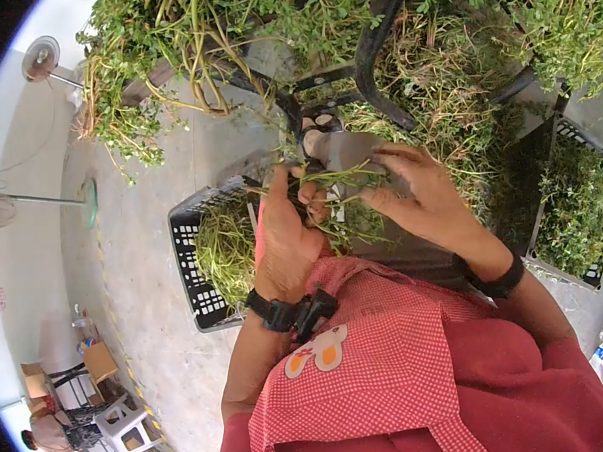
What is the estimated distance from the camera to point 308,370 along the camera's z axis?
19.9cm

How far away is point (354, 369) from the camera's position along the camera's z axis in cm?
18.2

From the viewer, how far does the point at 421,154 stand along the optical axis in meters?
0.26

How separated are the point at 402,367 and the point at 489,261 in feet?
0.45

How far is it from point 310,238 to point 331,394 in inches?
6.48

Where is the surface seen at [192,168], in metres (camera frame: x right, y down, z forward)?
(-0.571, -0.294, 1.241)

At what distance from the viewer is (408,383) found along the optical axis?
157 millimetres

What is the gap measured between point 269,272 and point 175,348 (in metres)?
1.33

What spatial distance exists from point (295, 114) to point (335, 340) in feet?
1.97

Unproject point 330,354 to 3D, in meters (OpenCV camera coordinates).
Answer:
(0.022, 0.111, 0.206)

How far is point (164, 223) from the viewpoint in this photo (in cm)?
128.8

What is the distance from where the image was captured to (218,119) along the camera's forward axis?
3.839 ft

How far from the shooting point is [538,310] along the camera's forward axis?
0.18 metres

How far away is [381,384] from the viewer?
0.16 meters

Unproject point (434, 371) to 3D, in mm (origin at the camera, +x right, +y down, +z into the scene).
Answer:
(96, 111, 156)

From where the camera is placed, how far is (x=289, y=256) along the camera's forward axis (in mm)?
275
